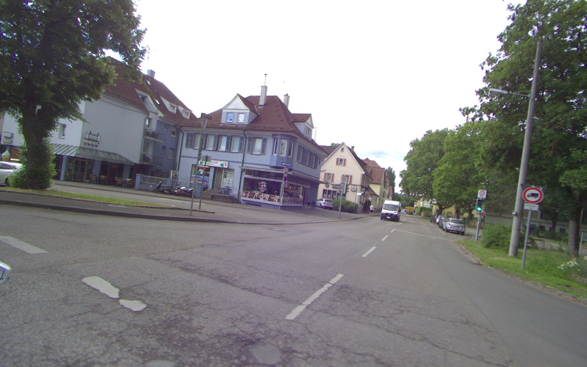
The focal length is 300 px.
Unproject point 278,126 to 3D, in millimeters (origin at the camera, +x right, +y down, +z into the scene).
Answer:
(-1672, -6299, 30151)

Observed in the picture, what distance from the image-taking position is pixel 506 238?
17.6 m

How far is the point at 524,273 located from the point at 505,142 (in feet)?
34.5

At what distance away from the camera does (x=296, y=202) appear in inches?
1263

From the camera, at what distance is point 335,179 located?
4957 cm

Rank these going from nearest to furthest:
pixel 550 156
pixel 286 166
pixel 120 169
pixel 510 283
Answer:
pixel 510 283, pixel 550 156, pixel 286 166, pixel 120 169

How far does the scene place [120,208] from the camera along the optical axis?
11.9 meters

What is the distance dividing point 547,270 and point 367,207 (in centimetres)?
3948

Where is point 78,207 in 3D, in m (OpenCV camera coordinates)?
(-7.62, 0.52, 10.63)

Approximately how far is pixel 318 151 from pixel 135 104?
21245 mm

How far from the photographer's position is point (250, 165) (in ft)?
99.2

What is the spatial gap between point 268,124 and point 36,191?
20624mm

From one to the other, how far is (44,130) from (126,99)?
2099 cm

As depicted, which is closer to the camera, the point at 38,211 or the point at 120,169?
the point at 38,211

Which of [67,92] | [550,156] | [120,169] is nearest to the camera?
[67,92]

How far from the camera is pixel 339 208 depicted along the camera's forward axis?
44.0 metres

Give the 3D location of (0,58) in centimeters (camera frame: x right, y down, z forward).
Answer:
(-1201, -524, 1230)

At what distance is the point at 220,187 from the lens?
33.0 m

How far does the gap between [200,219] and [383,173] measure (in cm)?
6868

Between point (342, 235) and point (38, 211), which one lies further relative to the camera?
point (342, 235)

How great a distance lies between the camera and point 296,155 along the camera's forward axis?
102ft

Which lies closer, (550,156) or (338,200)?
(550,156)

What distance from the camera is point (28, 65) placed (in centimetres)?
1251
